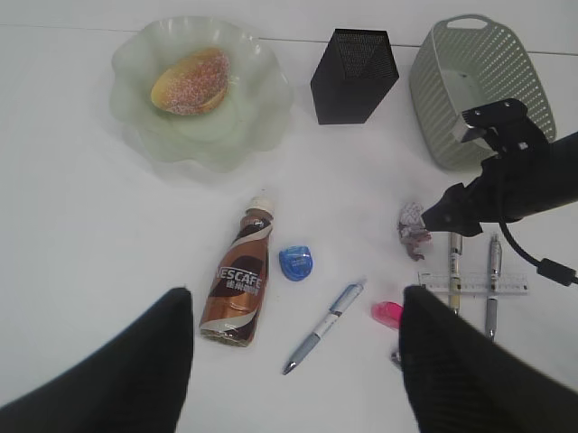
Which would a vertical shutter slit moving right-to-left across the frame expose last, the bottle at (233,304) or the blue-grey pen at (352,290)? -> the bottle
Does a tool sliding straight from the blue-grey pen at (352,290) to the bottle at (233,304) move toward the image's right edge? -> no
